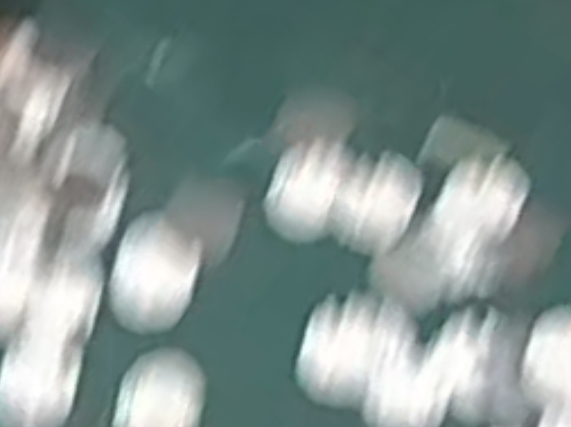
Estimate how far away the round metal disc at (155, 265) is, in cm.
43.7
